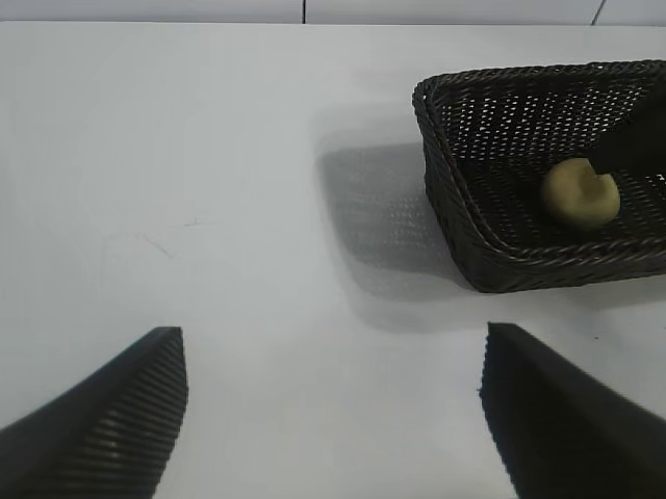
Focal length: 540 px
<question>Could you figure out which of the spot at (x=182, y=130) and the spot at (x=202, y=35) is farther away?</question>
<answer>the spot at (x=202, y=35)</answer>
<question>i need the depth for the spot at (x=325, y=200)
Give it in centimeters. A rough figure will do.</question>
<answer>approx. 49 centimeters</answer>
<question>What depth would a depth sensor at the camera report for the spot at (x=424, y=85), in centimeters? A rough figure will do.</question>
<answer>approx. 44 centimeters</answer>
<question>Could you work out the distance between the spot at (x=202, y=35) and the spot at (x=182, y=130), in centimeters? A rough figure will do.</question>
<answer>approx. 17 centimeters</answer>
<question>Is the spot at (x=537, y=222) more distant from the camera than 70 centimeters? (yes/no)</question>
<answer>no</answer>
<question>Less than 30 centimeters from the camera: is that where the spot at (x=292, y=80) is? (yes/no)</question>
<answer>no</answer>
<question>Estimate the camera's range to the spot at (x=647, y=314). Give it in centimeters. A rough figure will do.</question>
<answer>approx. 43 centimeters</answer>
